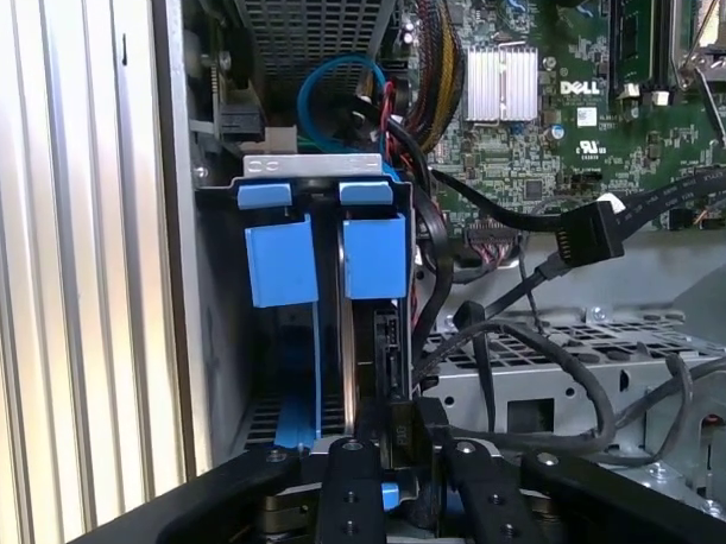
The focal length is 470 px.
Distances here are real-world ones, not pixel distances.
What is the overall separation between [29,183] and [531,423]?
319 mm

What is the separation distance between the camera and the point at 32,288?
0.946 ft

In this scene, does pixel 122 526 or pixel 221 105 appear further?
pixel 221 105

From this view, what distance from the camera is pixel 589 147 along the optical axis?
298 millimetres

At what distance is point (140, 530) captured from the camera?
3.17 inches

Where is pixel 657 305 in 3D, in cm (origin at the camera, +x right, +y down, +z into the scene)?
(20.7, 2.4, 32.7)

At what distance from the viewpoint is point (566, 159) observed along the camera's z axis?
0.974ft

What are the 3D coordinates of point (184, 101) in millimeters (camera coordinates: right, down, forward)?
(-50, -48, 131)

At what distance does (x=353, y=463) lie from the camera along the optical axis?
0.11 m

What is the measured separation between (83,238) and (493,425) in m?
0.26

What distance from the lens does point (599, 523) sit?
88 millimetres

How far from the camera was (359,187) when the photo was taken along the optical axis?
14.8 cm

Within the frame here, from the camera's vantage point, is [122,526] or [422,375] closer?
[122,526]

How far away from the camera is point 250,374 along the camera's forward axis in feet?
0.81

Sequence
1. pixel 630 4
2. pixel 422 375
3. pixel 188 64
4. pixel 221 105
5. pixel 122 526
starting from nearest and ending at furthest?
pixel 122 526
pixel 188 64
pixel 221 105
pixel 422 375
pixel 630 4

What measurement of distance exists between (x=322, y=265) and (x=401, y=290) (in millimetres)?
28

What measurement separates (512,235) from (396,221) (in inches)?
6.44

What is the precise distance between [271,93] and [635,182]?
0.24 meters

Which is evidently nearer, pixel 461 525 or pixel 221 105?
pixel 461 525

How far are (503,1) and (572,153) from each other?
102 millimetres

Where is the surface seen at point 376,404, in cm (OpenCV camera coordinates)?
(0.4, 4.5, 16.1)

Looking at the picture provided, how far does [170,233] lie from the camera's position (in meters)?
0.14

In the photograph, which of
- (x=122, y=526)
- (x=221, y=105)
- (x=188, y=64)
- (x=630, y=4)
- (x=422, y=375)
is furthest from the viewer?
(x=630, y=4)
